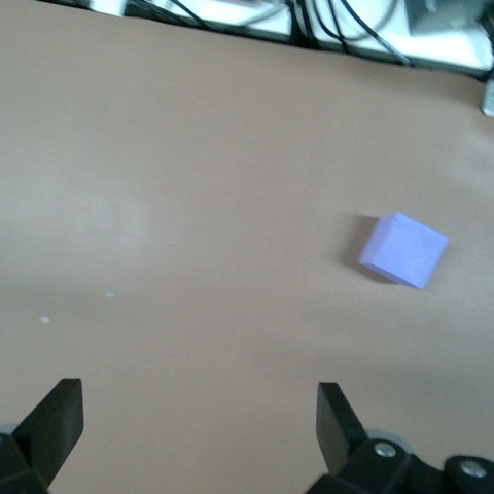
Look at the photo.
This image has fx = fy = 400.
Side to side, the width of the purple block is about 3.1 in.
